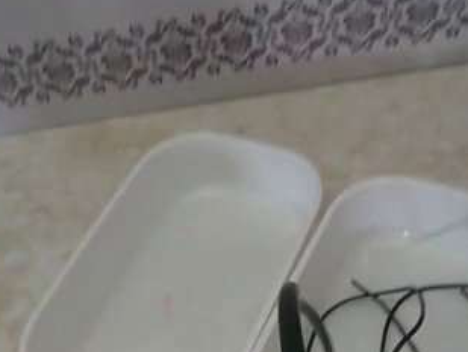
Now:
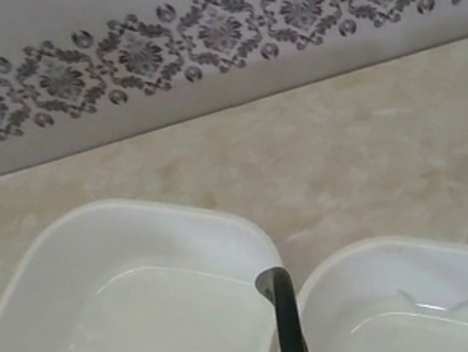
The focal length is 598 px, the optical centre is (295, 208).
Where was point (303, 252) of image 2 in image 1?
[334, 192]
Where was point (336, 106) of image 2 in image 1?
[375, 99]
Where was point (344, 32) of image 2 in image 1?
[388, 44]
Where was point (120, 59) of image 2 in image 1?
[221, 40]
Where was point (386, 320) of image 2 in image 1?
[390, 245]
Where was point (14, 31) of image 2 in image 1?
[153, 8]
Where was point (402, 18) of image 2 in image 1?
[433, 40]
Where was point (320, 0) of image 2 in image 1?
[373, 17]
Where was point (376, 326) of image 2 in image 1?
[381, 248]
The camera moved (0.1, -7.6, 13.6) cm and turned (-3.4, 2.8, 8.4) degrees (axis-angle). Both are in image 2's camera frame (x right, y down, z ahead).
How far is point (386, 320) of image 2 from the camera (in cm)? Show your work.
In image 1: (390, 245)
Lens distortion: small
Without the rotation = (390, 245) rotated by (3.4, -2.8, -8.4) degrees = (362, 197)
Parallax in y = 197 - 320 = -123 px
Pixels from centre = 197 - 208 = -11 px
Depth = (focal length * move down - pixels from centre * move ahead) / parallax = (598 * (-7.6) - (-11) * 13.6) / (-123) = (-4544.8 - (-149.6)) / (-123) = -4395.2 / (-123) = 35.7 cm
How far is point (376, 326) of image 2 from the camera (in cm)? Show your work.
In image 1: (381, 248)
Lens distortion: small
Without the rotation = (381, 248) rotated by (3.4, -2.8, -8.4) degrees = (354, 202)
Parallax in y = 202 - 326 = -124 px
Pixels from centre = 202 - 208 = -6 px
Depth = (focal length * move down - pixels from centre * move ahead) / parallax = (598 * (-7.6) - (-6) * 13.6) / (-124) = (-4544.8 - (-81.6)) / (-124) = -4463.2 / (-124) = 36.0 cm
